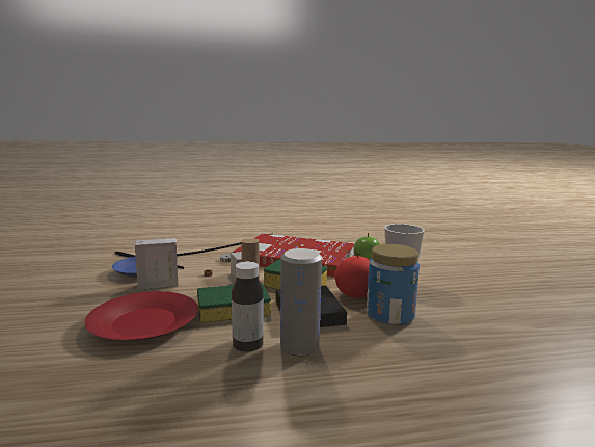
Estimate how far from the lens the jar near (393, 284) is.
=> 63.3 cm.
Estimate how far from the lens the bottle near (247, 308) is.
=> 56.0 cm.
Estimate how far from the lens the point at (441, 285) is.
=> 81.5 cm.
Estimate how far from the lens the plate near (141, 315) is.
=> 66.3 cm.
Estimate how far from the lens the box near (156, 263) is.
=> 76.5 cm.
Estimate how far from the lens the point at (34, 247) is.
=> 99.4 cm.
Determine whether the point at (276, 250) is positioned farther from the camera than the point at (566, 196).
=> Nope.
